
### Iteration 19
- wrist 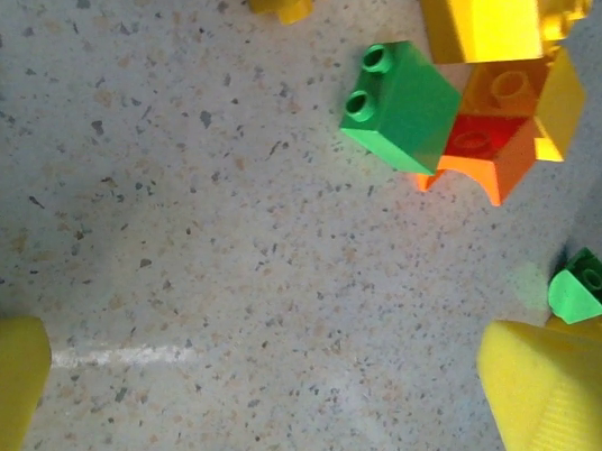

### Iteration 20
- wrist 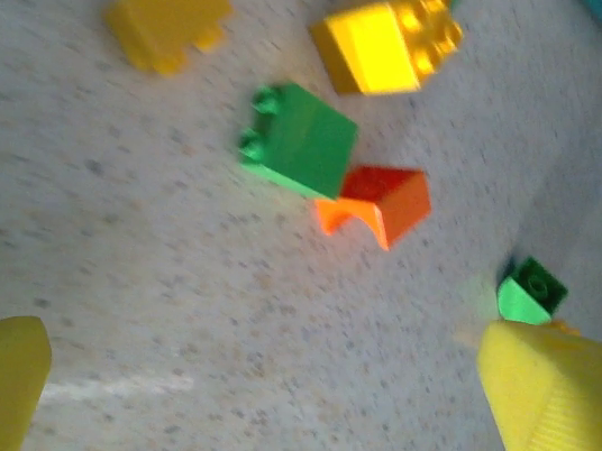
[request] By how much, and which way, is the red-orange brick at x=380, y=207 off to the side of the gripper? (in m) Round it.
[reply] right 0.04 meters
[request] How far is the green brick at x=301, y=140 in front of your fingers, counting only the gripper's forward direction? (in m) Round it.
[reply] about 0.07 meters
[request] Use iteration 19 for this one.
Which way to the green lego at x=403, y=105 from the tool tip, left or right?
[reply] right
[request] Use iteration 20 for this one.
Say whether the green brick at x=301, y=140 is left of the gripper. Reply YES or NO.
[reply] NO
